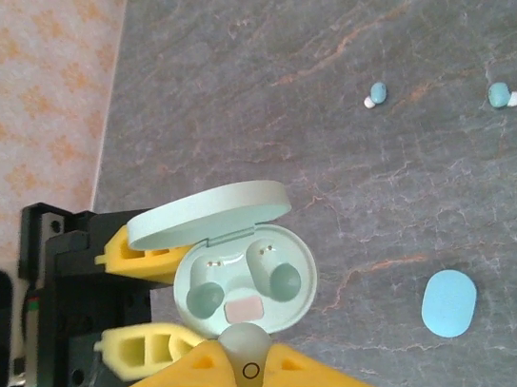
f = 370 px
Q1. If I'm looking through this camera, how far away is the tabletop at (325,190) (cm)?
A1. 42.8 cm

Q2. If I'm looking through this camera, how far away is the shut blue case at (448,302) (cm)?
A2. 32.5 cm

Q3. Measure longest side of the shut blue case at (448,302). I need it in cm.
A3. 6.0 cm

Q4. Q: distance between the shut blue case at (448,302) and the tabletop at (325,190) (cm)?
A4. 17.4 cm

